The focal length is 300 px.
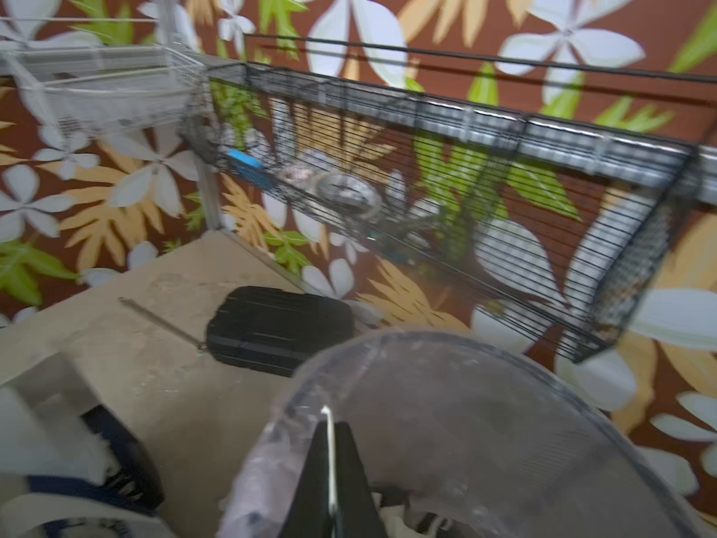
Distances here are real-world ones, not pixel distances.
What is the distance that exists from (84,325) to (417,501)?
65.7 cm

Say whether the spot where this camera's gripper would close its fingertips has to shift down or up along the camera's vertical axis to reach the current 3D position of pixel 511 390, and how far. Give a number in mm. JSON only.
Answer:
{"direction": "down", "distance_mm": 38}

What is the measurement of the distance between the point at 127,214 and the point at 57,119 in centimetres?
30.8

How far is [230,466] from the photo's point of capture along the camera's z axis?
0.402 m

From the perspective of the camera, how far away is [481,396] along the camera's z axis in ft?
0.877

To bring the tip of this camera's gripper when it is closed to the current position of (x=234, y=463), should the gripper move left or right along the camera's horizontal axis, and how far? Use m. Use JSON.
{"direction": "left", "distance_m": 0.166}

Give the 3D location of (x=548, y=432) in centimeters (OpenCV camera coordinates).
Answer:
(13.9, 11.3, 23.9)

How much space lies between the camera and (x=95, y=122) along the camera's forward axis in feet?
1.461

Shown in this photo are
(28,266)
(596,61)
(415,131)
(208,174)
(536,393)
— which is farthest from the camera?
(208,174)

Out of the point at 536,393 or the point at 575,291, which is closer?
the point at 536,393

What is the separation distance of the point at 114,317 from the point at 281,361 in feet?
1.268

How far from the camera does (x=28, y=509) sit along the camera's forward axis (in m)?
0.169

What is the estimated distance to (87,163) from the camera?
58.0 cm

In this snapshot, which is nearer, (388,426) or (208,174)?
(388,426)

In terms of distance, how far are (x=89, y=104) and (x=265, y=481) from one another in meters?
0.580

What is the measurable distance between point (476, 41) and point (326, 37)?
0.677ft

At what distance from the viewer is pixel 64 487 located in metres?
0.225

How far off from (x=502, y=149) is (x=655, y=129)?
109mm

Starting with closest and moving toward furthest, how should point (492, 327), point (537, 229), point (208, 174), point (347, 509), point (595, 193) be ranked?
point (347, 509) → point (595, 193) → point (537, 229) → point (492, 327) → point (208, 174)

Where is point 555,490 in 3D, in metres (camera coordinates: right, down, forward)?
(0.147, 0.156, 0.244)

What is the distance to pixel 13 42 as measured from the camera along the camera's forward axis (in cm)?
43.8

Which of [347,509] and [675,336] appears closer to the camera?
[347,509]

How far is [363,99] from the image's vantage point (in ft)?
1.258

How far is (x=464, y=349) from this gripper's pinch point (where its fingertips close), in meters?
0.185

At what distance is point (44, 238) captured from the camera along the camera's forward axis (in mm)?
568

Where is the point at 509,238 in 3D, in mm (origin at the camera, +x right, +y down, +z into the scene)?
(180, -34, 386)

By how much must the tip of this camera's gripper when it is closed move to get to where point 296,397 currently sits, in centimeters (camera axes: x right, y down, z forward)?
(-3.4, 3.1, 10.7)
